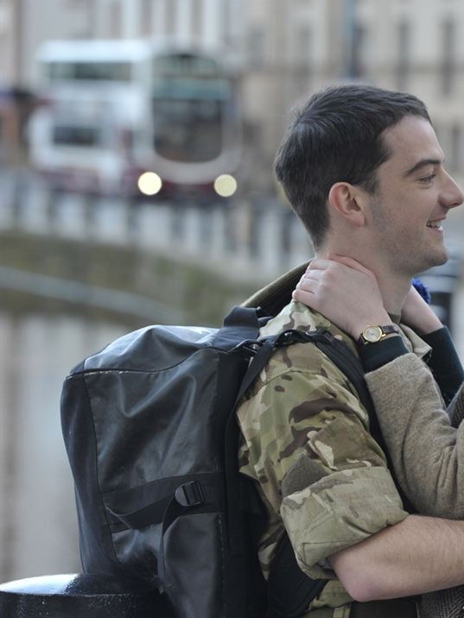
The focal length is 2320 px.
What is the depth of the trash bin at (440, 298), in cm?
1058.6
